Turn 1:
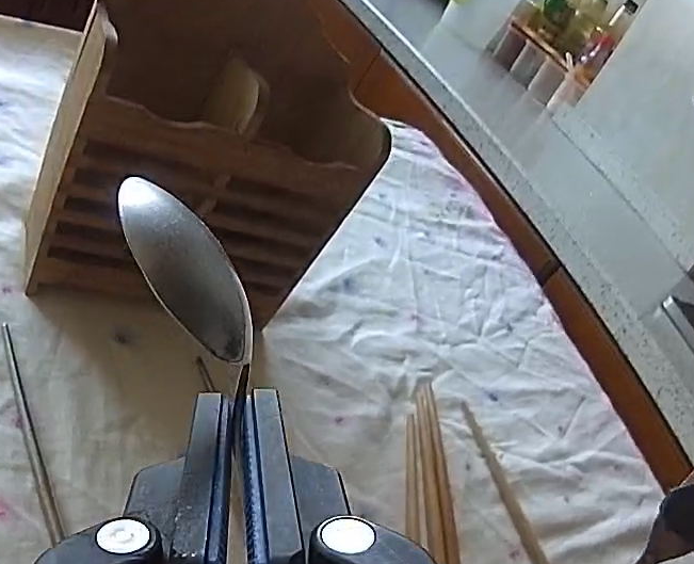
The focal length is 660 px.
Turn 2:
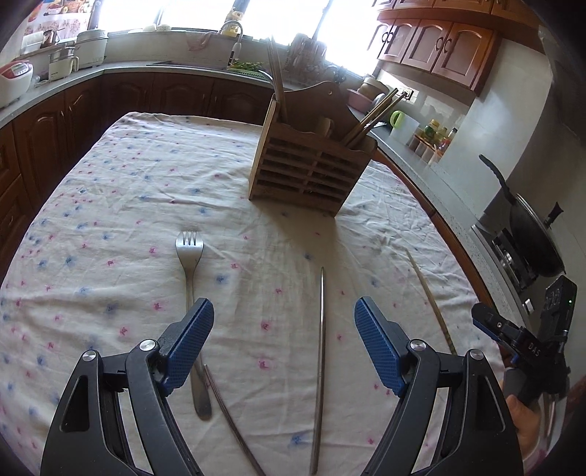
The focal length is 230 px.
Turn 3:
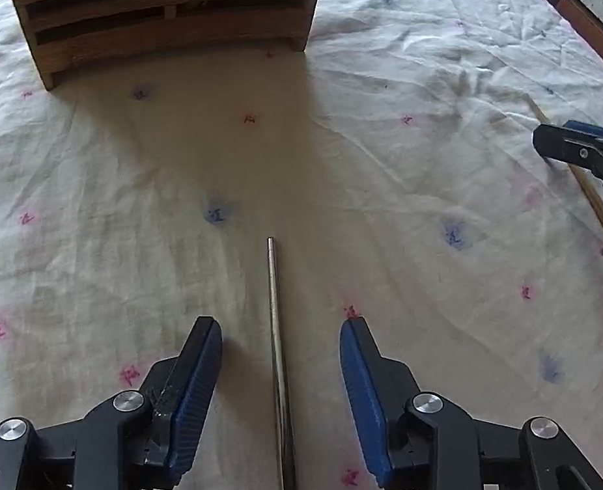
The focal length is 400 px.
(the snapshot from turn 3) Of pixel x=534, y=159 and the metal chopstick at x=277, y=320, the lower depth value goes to the metal chopstick at x=277, y=320.
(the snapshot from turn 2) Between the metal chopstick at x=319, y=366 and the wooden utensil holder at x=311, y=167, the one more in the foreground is the metal chopstick.
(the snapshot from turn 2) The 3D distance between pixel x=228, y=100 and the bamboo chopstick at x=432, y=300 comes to 1.260 m.
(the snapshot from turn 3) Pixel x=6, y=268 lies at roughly 0.118 m from the camera.
